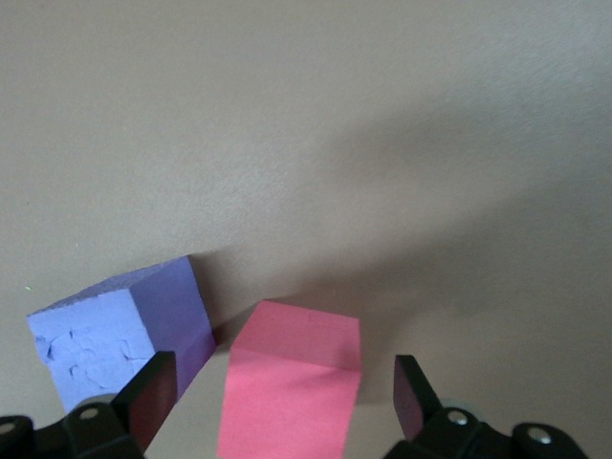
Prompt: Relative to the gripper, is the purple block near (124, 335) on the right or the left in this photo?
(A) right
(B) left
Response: B

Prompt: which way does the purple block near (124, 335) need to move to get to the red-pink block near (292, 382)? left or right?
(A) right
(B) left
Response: A

